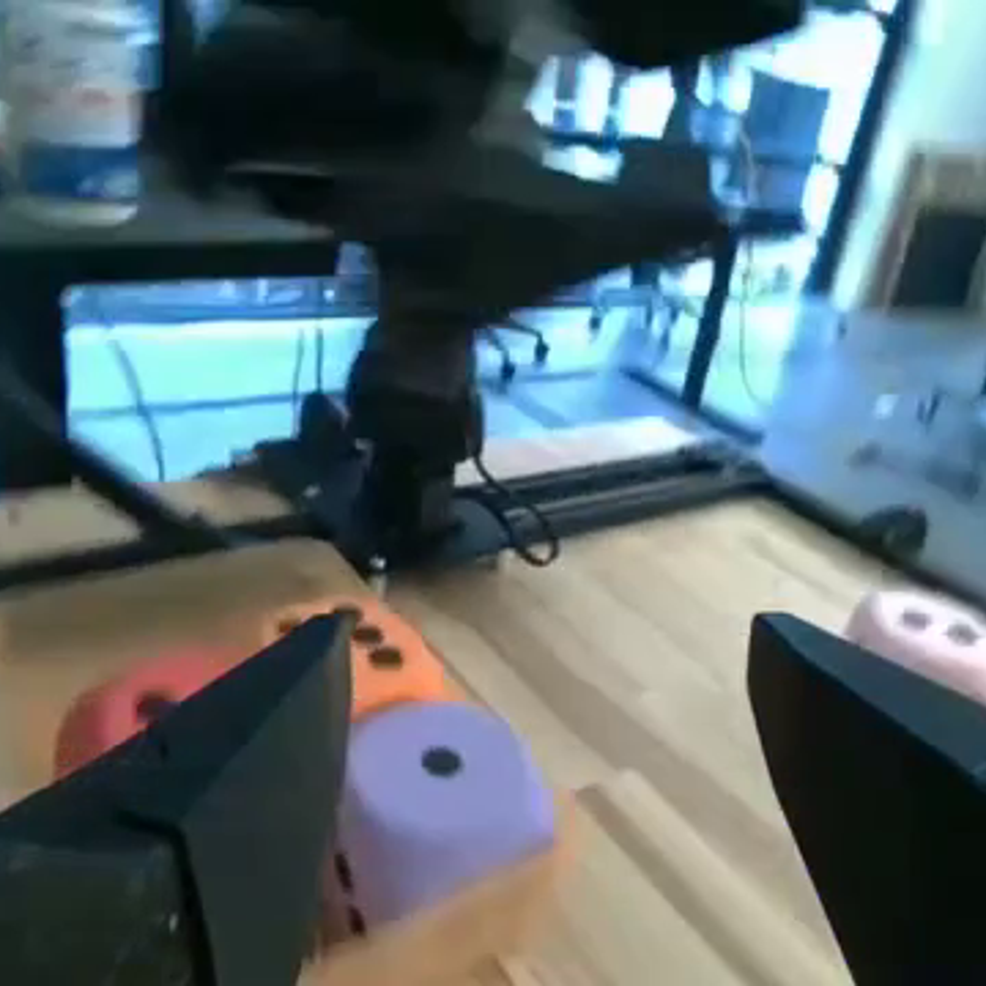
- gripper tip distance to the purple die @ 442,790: 0.257 m
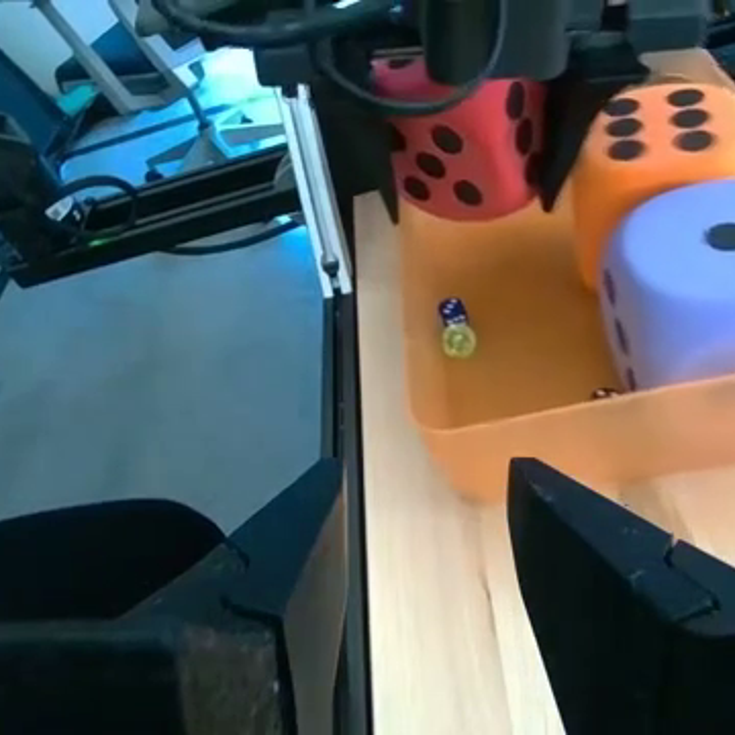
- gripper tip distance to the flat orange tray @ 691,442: 0.183 m
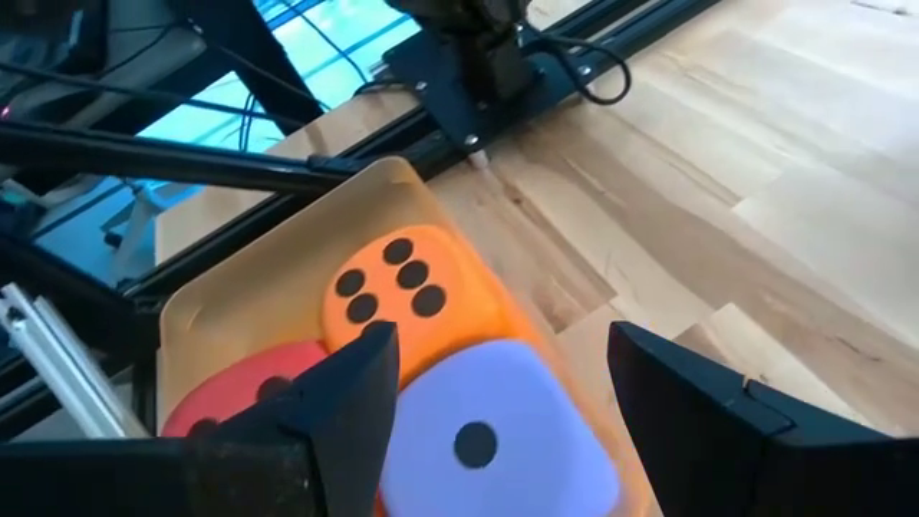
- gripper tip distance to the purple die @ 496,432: 0.077 m
